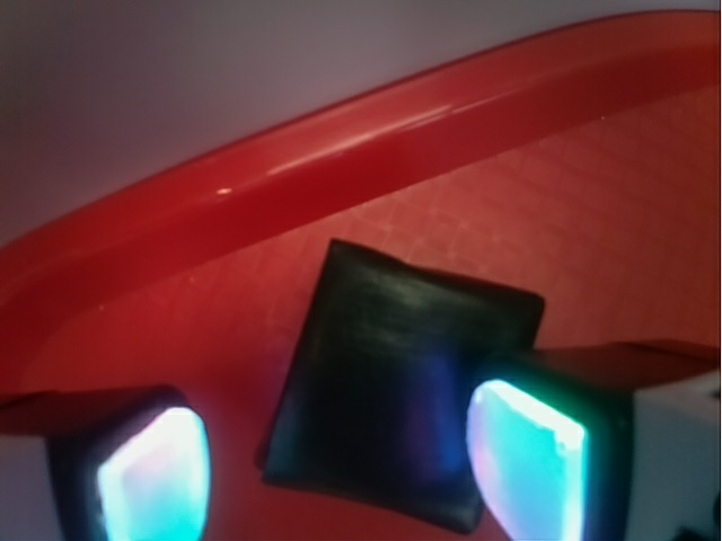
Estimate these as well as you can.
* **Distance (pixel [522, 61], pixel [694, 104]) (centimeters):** 5.3
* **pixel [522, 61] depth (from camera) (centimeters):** 7.2
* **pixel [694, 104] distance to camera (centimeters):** 8.2
